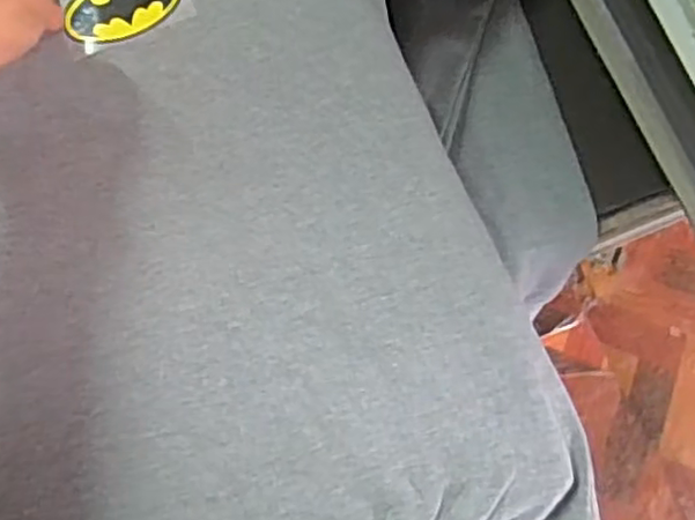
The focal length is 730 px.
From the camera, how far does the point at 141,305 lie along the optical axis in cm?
40.5

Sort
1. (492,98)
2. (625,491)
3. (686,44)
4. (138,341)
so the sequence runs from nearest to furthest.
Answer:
(686,44) → (138,341) → (492,98) → (625,491)

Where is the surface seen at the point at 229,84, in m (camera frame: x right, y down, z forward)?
(-0.070, -0.105, 0.431)

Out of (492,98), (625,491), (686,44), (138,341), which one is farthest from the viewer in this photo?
(625,491)

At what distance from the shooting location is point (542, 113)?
530 mm

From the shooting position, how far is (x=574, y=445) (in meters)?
0.420

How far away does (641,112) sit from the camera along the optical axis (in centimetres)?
47.9

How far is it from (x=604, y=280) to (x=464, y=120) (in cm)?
85.1

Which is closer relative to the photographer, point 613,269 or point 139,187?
point 139,187

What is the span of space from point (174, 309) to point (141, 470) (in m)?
0.088

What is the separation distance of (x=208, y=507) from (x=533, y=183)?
305mm

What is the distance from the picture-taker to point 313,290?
1.357ft

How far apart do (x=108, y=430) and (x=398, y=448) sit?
0.158 metres

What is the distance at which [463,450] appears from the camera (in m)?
0.404

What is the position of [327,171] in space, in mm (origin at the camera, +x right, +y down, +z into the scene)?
(-12, -52, 426)

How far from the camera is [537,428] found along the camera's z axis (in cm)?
40.9

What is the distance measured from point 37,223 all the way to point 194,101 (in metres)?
0.116

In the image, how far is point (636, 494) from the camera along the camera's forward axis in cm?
125.0

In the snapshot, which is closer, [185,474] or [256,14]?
[185,474]

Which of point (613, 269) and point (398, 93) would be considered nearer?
point (398, 93)

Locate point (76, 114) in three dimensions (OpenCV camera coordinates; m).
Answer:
(-0.161, -0.086, 0.423)

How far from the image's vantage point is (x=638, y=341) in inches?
50.83

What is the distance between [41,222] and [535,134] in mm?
337
